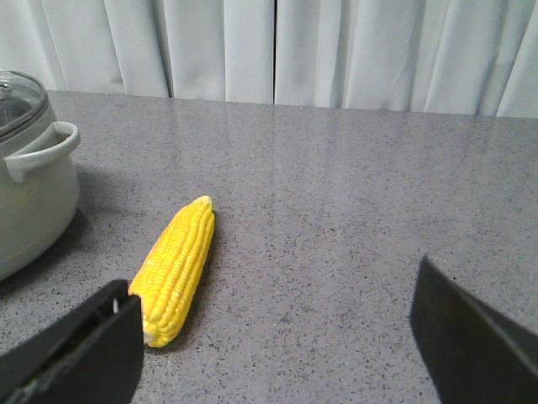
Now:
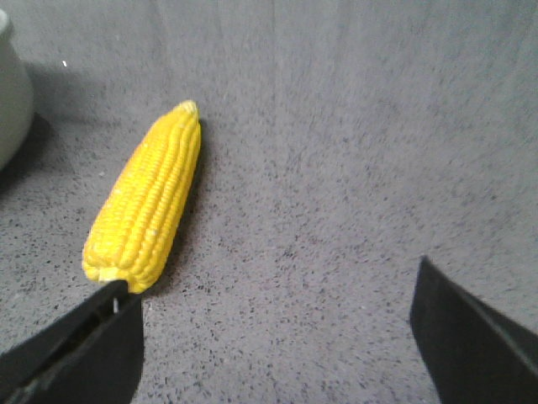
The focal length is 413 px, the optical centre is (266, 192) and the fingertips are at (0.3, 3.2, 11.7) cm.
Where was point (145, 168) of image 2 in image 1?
[172, 244]
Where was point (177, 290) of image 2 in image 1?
[192, 347]
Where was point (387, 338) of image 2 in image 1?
[366, 389]
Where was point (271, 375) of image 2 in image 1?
out of view
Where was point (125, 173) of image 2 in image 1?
[156, 248]
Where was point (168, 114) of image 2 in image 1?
[189, 205]
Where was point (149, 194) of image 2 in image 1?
[174, 264]
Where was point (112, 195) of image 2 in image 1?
[144, 265]
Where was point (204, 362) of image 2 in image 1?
out of view
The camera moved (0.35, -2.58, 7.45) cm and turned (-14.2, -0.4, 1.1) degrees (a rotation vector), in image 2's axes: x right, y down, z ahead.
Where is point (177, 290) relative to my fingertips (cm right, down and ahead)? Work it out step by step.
Match in image 1: (192, 347)
Lens distortion: small
With the camera's turn undone = (192, 347) rotated by (14.2, 0.4, -1.1) degrees = (201, 239)
Disparity in y = 239 − 290 = -51 px
Pixels from centre = 239 − 192 = 47 px
Depth = (focal length × move down − pixels from centre × move ahead) / disparity = (413 × (-2.58) − 47 × 7.45) / (-51) = (-1065.54 − 350.15) / (-51) = -1415.69 / (-51) = 27.8 cm
Right of the camera = (x − centre x) × depth / focal length = (177 − 266) × 27.8 / 413 = -6.0 cm
Down from the camera = (y − centre y) × depth / focal length = (290 − 192) × 27.8 / 413 = 6.6 cm
Offset = (right, down, depth) − fingertips = (-6.0, 6.6, 27.8) − (0.3, 3.2, 11.7) = (-6.3, 3.4, 16.1) cm
Would the fingertips close on that exact spot? no
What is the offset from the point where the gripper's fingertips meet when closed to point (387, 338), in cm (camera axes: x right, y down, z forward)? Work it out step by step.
Match in image 1: (366, 389)
Lens distortion: small
With the camera's turn undone = (366, 389) rotated by (14.2, 0.4, -1.1) degrees = (364, 273)
Disparity in y = 273 − 338 = -65 px
Pixels from centre = 273 − 192 = 81 px
Depth = (focal length × move down − pixels from centre × move ahead) / disparity = (413 × (-2.58) − 81 × 7.45) / (-65) = (-1065.54 − 603.45) / (-65) = -1668.99 / (-65) = 25.7 cm
Right of the camera = (x − centre x) × depth / focal length = (387 − 266) × 25.7 / 413 = 7.5 cm
Down from the camera = (y − centre y) × depth / focal length = (338 − 192) × 25.7 / 413 = 9.1 cm
Offset = (right, down, depth) − fingertips = (7.5, 9.1, 25.7) − (0.3, 3.2, 11.7) = (7.2, 5.9, 14.0) cm
Would the fingertips close on that exact spot? no
